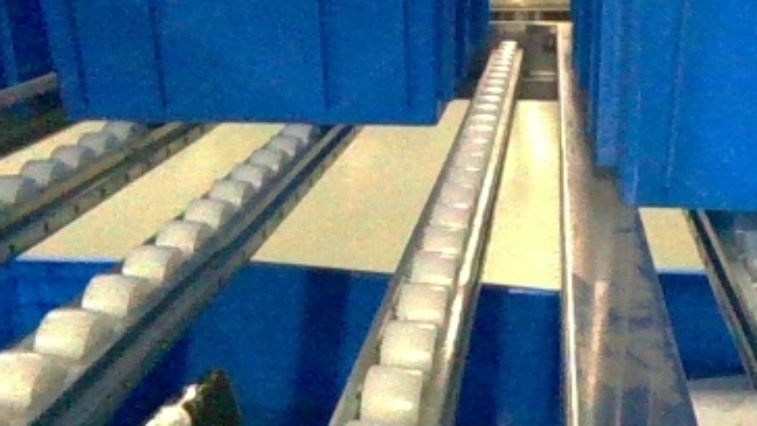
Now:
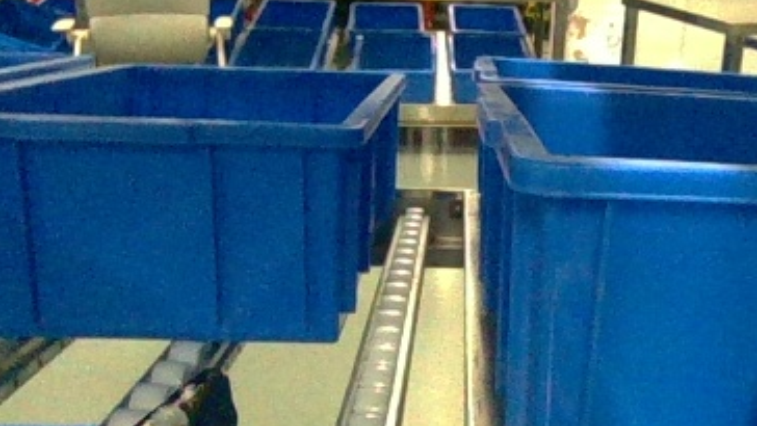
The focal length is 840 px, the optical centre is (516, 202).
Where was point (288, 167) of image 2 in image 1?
out of view
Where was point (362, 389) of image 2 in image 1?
[462, 156]
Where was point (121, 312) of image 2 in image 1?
[238, 96]
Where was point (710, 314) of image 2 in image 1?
out of view
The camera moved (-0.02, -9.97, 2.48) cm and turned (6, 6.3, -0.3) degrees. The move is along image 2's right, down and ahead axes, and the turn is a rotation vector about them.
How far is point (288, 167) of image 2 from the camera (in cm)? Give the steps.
Same point in image 1: out of view, so can't triangulate
Estimated depth ≈ 59.8 cm
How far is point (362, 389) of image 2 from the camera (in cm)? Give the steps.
Same point in image 1: (462, 156)
Lens distortion: small
With the camera's turn undone = (462, 156) rotated by (-6, -6.3, 0.3) degrees = (368, 244)
Shift in y = 244 - 389 = -145 px
Pixels from centre = 244 - 202 = 42 px
Depth = (focal length · move down - pixels from centre · move ahead) / shift = (840 · (-9.97) - 42 · 2.48) / (-145) = (-8374.8 - 104.16) / (-145) = -8478.96 / (-145) = 58.5 cm
